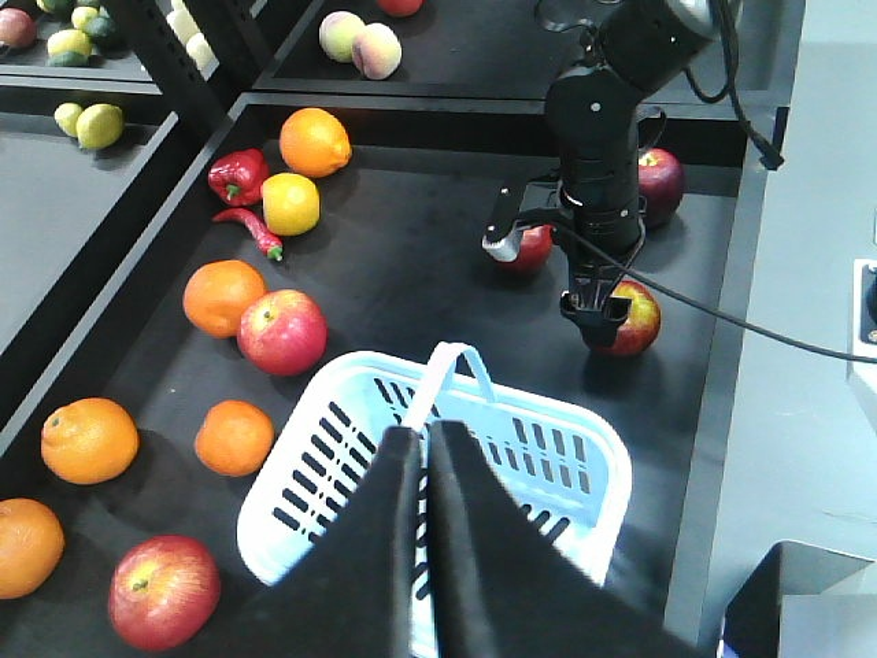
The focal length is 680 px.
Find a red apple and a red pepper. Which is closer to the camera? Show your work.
Red apple: at (166, 588), depth ≈ 59.4 cm
Red pepper: at (236, 177), depth ≈ 93.9 cm
Depths: 59.4 < 93.9
Closer to the camera: red apple
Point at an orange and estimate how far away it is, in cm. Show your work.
Position in the image: (89, 444)
Edge pixels: (90, 398), (90, 483)
Apparent span = 483 − 398 = 85 px
Actual span ≈ 9.0 cm
Distance from the camera = focal length × actual span / apparent span = 680 × 9.0 / 85 = 72.0 cm
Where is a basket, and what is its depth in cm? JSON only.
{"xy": [558, 458], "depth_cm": 56.3}
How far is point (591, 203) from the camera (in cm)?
50.3
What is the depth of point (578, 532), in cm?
59.8
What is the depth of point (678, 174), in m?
0.71
